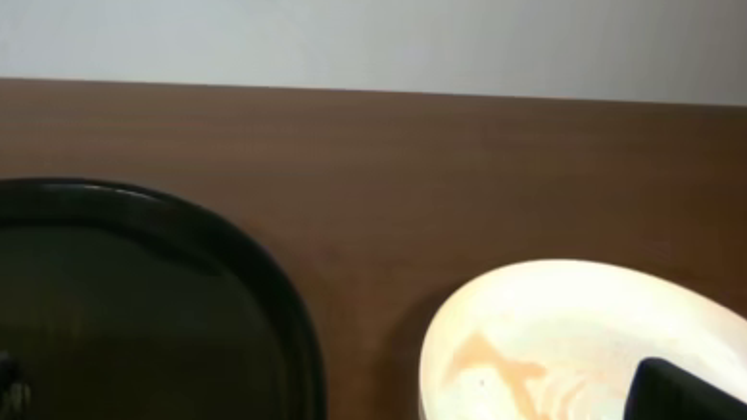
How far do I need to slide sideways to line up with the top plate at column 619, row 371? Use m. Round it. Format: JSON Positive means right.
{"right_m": 0.15}
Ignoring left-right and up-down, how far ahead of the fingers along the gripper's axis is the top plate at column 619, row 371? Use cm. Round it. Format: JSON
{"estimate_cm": 17}
